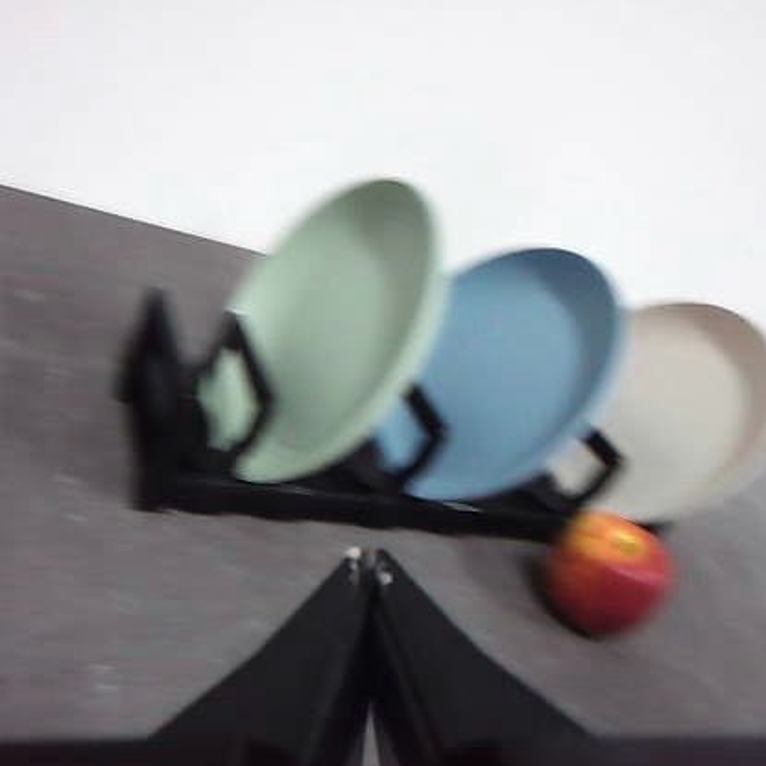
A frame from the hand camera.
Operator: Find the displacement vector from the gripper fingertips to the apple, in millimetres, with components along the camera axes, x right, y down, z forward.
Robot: (141, 70, 364)
